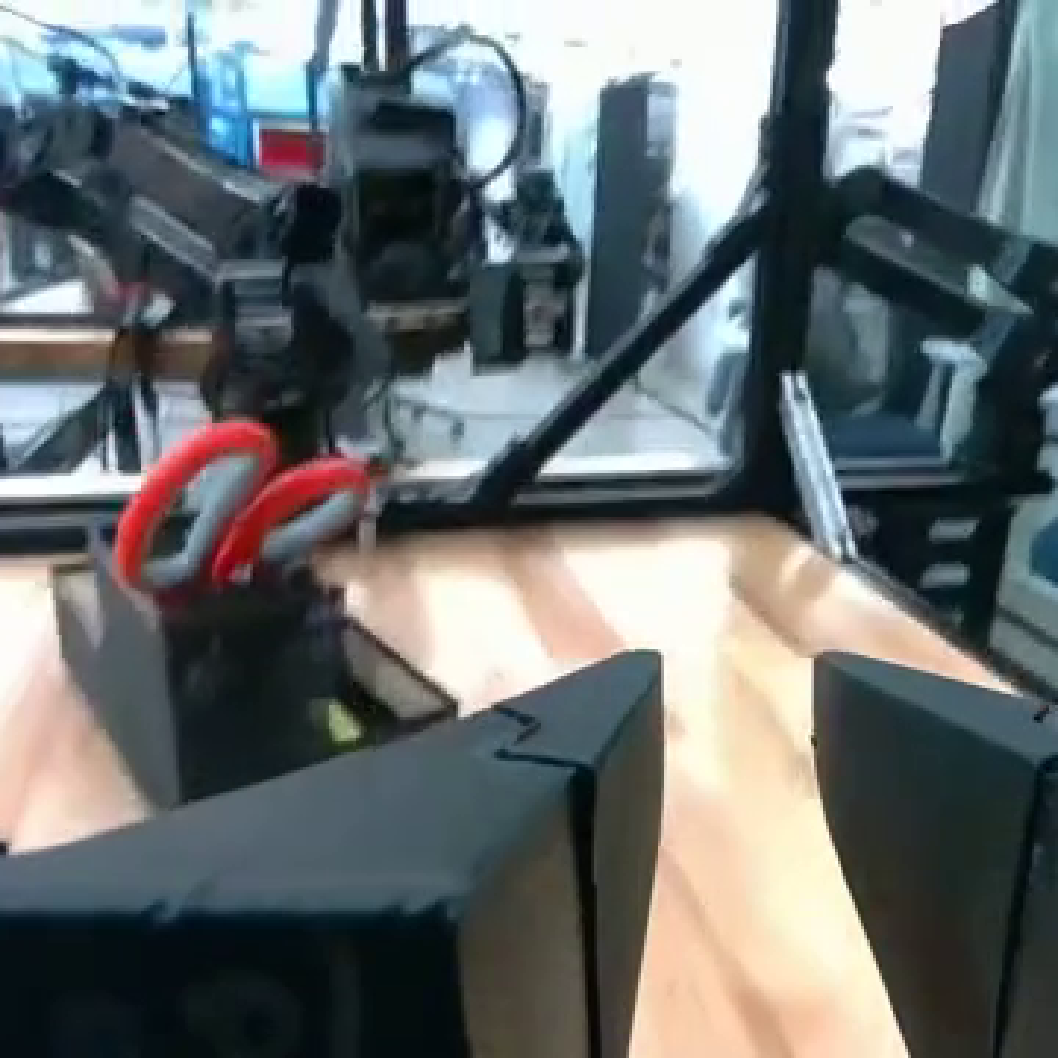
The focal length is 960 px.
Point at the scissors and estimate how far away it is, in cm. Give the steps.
Pixel: (268, 515)
Endpoints: (115, 541), (350, 459)
Size in pixels = √((350 - 115)² + (541 - 459)²) = 249 px
Actual size ≈ 7.3 cm
Distance = focal length · actual size / size in pixels = 960 · 7.3 / 249 = 28.1 cm
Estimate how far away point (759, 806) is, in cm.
39.3
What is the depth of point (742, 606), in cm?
58.7
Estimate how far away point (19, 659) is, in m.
0.473
